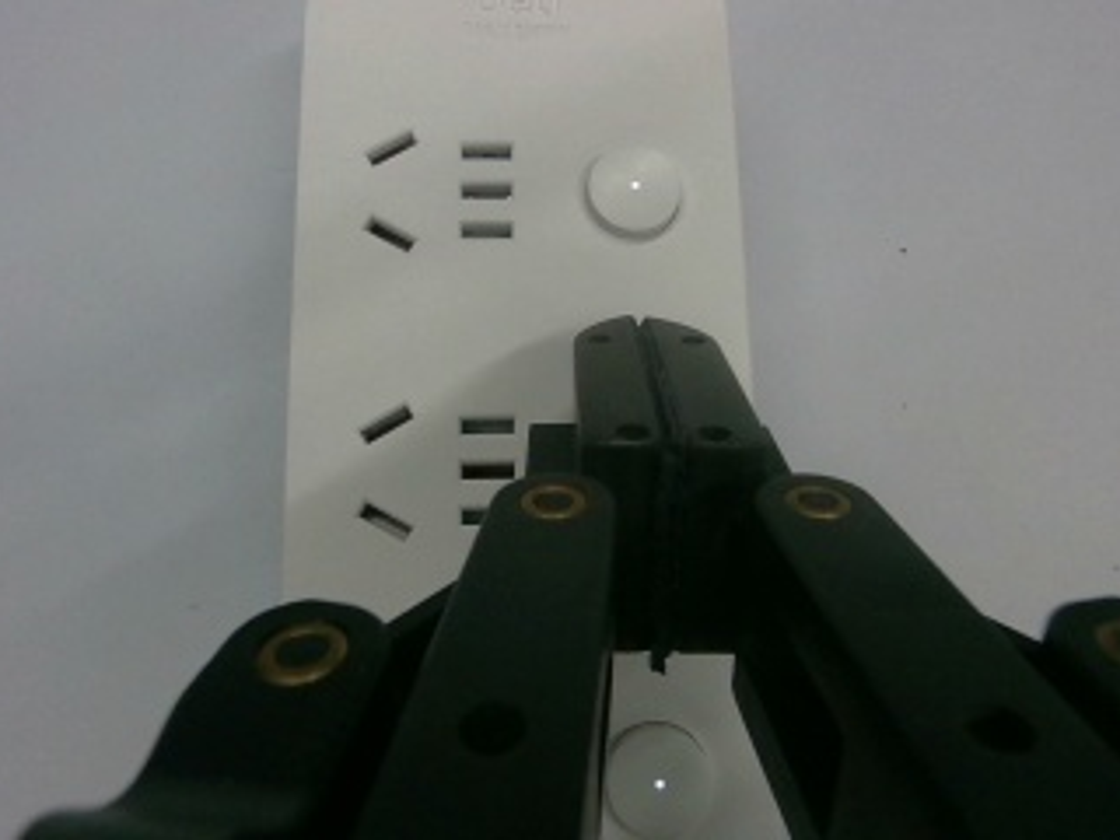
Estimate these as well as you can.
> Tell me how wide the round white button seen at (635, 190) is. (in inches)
0.5in.
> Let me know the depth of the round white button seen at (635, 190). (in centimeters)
11.4cm.
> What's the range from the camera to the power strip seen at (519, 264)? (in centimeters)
11.3cm.
